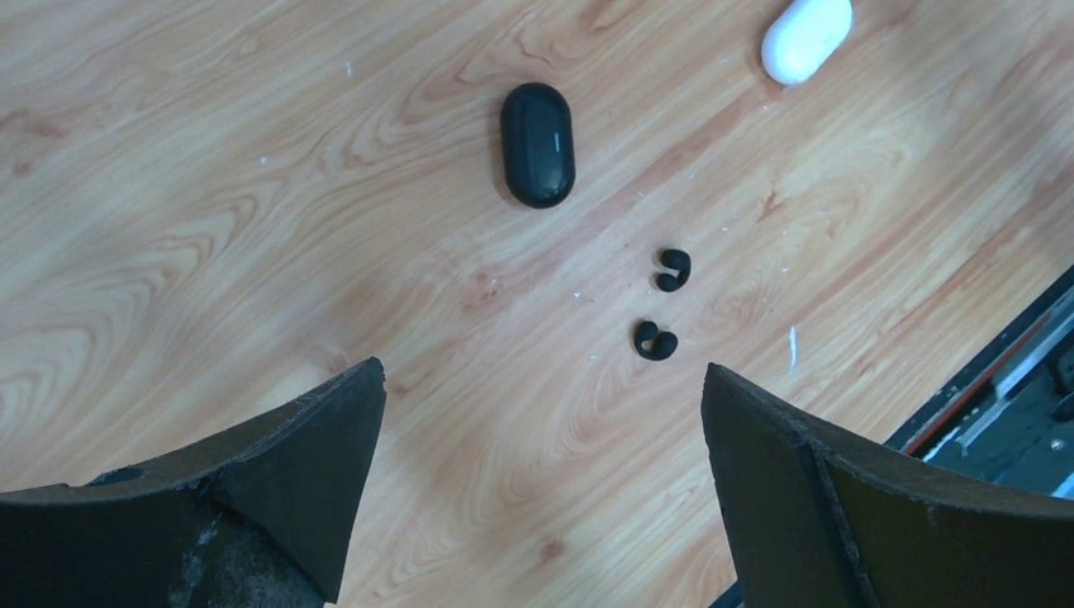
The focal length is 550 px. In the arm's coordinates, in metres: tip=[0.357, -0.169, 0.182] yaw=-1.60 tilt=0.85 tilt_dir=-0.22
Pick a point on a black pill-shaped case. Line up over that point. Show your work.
Black pill-shaped case: at (535, 114)
Where the gripper would land: (476, 319)
Offset right in the picture: about 0.027 m
Offset up in the picture: about 0.112 m
Picture right, in the arm's axes = (cos(yaw), sin(yaw)) = (cos(-1.60), sin(-1.60)) = (-0.029, -1.000)
Picture up, in the arm's axes = (-sin(yaw), cos(yaw)) = (1.000, -0.029)
Move = offset right * picture right + offset up * picture up = 0.027 * (-0.029, -1.000) + 0.112 * (1.000, -0.029) = (0.111, -0.030) m
New position = tip + move = (0.357, -0.169) + (0.111, -0.030) = (0.468, -0.199) m
Distance to move = sqrt(0.111^2 + (-0.030)^2) = 0.115 m
Lined up before the move (within 0.02 m)? 0.115 >= 0.02, so no
